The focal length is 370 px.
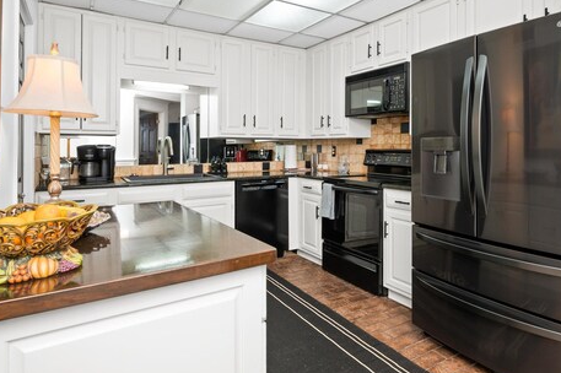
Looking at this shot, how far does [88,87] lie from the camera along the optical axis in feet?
11.0

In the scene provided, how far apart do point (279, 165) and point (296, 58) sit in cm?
131

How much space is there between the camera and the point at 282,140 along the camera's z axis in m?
4.69

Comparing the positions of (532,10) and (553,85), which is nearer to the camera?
(553,85)

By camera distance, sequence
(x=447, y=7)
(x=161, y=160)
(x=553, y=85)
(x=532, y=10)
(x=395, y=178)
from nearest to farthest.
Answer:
1. (x=553, y=85)
2. (x=532, y=10)
3. (x=447, y=7)
4. (x=395, y=178)
5. (x=161, y=160)

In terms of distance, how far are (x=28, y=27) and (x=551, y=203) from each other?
11.2ft

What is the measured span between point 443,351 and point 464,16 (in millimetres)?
2311

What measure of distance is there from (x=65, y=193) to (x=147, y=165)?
108 cm

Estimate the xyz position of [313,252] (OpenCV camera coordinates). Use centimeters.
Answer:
(35, 67, 384)

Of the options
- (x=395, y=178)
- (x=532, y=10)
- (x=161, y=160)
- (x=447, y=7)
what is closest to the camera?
(x=532, y=10)

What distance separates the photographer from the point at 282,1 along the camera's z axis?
121 inches

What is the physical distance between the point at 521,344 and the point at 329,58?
322cm

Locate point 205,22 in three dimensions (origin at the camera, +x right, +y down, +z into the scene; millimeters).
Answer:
(-712, -1574, 3589)

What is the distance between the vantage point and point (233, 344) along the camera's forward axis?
1042mm

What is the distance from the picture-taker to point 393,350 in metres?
2.19

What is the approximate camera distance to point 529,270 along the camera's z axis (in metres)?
1.71

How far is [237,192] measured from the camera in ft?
12.4

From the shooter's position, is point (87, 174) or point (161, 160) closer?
point (87, 174)

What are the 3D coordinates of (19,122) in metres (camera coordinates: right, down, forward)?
(-1.43, -0.35, 2.11)

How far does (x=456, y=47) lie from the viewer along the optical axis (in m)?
2.01

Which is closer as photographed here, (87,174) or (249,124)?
(87,174)

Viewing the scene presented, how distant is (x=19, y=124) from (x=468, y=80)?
2.45 metres

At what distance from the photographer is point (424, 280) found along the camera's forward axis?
7.51 ft
